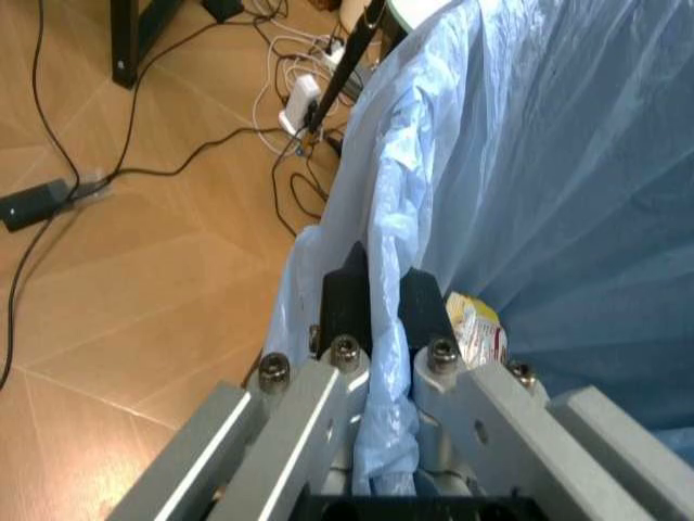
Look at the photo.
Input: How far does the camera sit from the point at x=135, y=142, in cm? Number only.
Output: 97.2
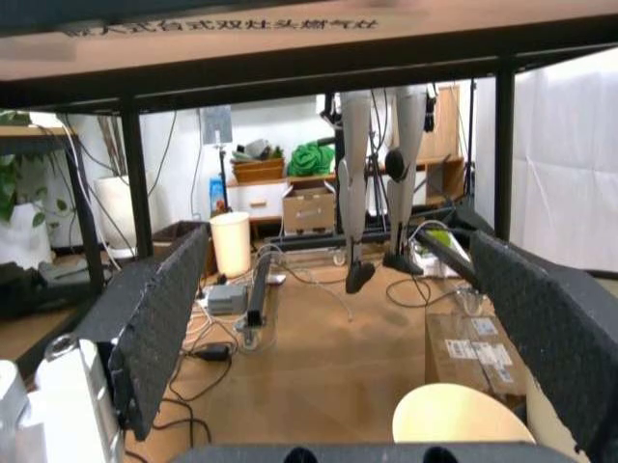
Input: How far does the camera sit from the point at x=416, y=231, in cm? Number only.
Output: 190.7
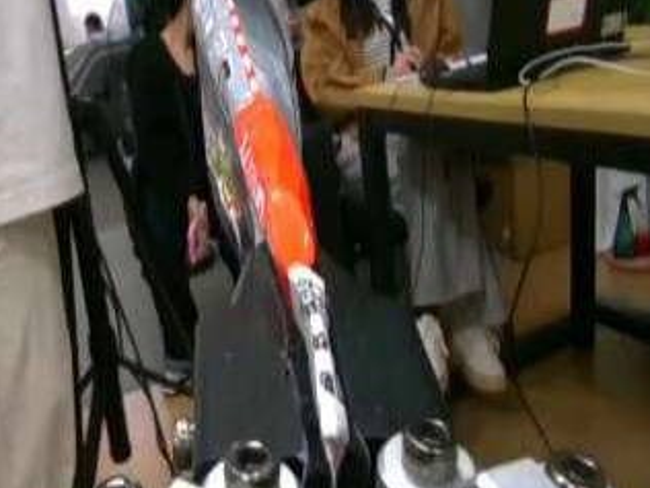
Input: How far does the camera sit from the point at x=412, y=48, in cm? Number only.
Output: 217.8
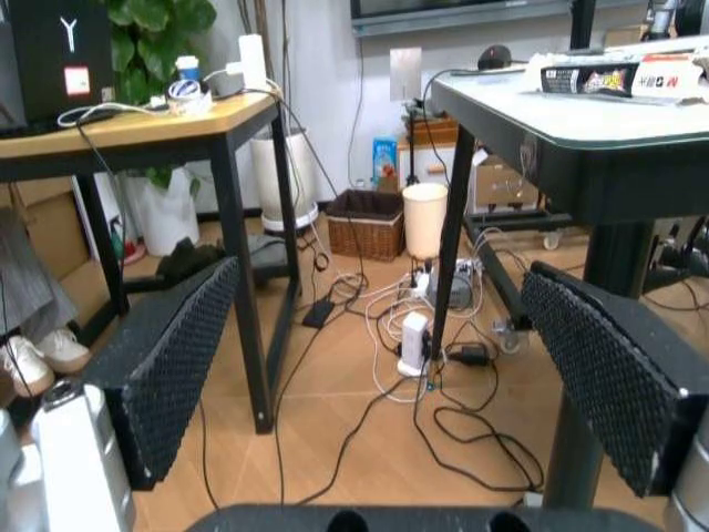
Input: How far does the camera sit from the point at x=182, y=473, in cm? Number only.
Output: 104.3
